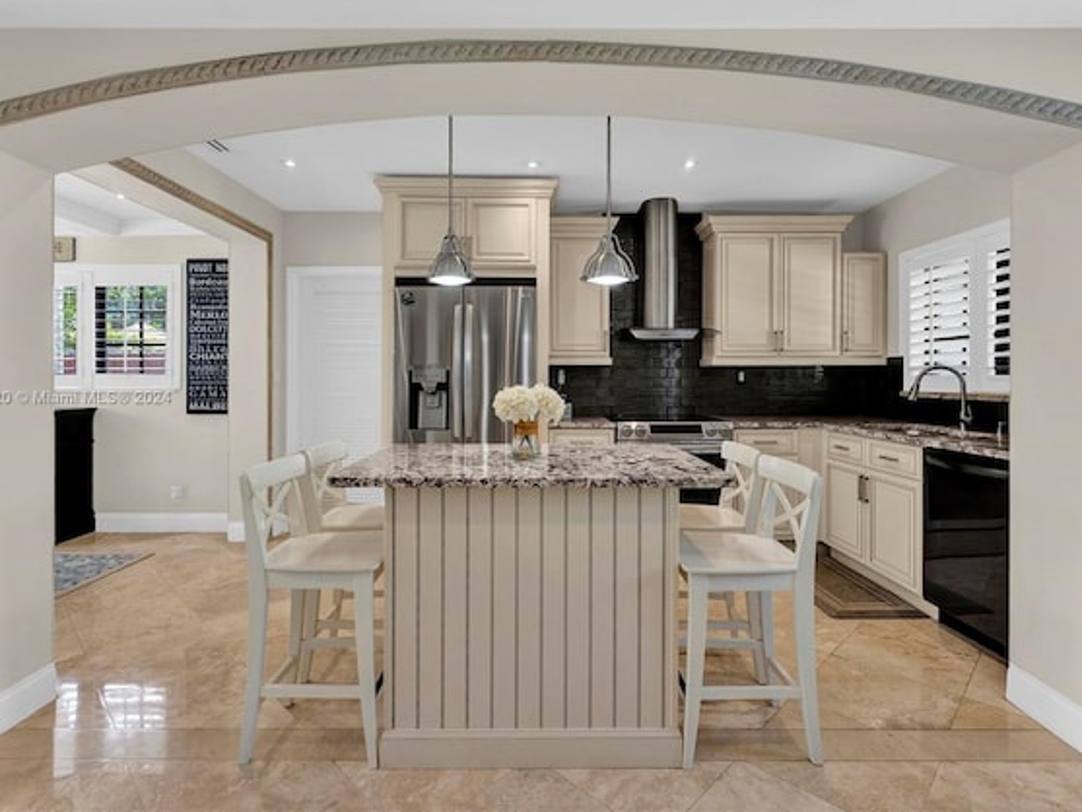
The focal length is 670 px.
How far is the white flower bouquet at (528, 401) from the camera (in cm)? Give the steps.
Edges: (492, 404), (565, 403)
Actual size ~ 27.1 cm
Apparent size = sqrt((565 - 492)**2 + (404 - 403)**2) = 73 px
Distance from the camera = focal length * actual size / apparent size = 670 * 27.1 / 73 = 248.7 cm
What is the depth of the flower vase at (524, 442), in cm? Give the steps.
Edges: (525, 420), (525, 459)
Actual size ~ 14.8 cm
Apparent size = 459 - 420 = 39 px
Distance from the camera = focal length * actual size / apparent size = 670 * 14.8 / 39 = 254.3 cm
